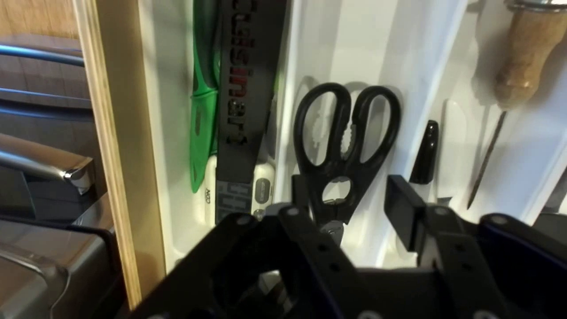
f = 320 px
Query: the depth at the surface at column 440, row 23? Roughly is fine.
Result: 192 mm.
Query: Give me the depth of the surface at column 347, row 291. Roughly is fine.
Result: 76 mm.
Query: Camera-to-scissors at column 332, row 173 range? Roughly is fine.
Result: 232 mm.
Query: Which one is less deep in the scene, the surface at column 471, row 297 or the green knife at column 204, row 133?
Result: The surface at column 471, row 297.
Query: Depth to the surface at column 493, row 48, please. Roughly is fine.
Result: 225 mm.
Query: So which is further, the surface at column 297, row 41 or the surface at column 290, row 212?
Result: The surface at column 297, row 41.
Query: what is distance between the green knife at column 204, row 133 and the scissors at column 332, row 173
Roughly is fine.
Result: 110 mm.
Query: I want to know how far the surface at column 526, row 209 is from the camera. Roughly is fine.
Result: 237 mm.
